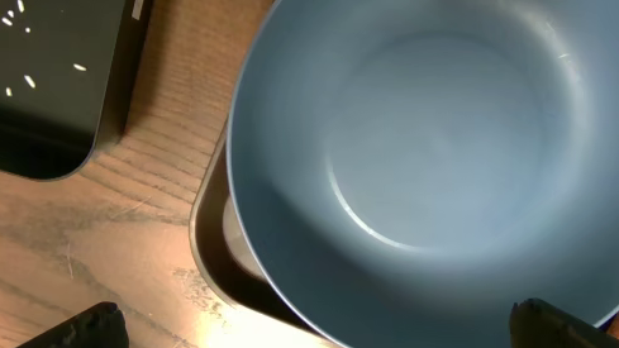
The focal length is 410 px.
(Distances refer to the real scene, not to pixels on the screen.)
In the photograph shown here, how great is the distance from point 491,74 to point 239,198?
14.0 centimetres

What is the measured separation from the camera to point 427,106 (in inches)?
8.28

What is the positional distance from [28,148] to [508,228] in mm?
254

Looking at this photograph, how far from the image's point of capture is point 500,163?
0.214 m

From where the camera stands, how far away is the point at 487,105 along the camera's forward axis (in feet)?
0.689

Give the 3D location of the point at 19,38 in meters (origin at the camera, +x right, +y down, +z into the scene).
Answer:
(-0.147, -0.069, 0.209)

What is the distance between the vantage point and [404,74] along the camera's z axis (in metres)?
0.207

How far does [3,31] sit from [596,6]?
0.281m

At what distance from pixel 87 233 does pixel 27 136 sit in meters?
0.060

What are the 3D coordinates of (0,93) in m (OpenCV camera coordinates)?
(-0.160, -0.042, 0.214)

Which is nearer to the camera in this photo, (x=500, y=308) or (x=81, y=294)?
(x=500, y=308)

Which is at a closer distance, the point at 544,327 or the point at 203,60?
the point at 544,327

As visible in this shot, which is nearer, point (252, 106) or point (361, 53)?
point (252, 106)

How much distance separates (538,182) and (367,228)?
3.67 inches

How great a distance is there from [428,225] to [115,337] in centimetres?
16.6

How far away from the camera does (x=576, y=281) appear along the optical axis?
19.5cm

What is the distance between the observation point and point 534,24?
19.4cm

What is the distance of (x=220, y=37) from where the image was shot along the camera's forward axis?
0.690 ft

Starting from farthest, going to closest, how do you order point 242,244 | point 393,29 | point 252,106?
point 242,244 → point 393,29 → point 252,106

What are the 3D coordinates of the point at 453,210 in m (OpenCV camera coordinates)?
(0.077, 0.020, 0.219)

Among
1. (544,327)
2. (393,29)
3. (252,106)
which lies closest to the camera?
(544,327)

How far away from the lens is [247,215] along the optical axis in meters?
0.178

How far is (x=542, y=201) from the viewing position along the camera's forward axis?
213mm
